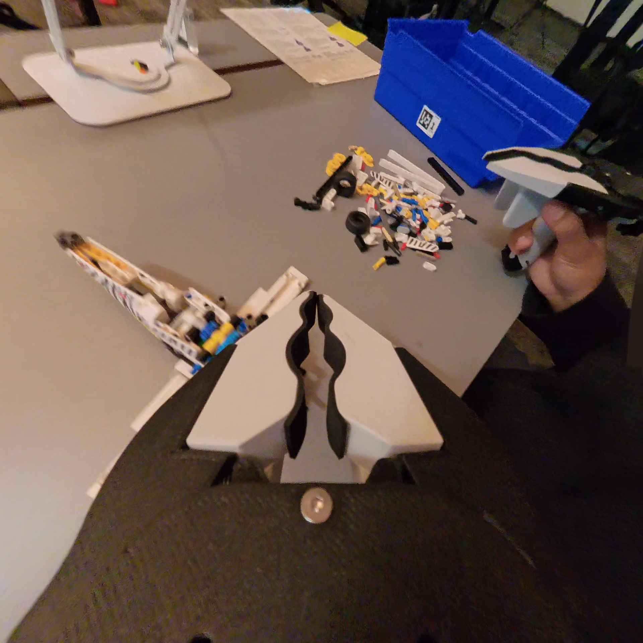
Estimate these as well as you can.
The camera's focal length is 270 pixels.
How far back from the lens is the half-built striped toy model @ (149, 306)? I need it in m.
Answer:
0.186 m
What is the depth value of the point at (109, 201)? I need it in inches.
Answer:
11.3 in
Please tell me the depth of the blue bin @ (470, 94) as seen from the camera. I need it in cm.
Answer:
37.7 cm
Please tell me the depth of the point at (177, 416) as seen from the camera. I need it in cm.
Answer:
7.1 cm
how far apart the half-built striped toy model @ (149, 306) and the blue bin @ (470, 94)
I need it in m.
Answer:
0.487 m
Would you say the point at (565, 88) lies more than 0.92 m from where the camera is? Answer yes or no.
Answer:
no
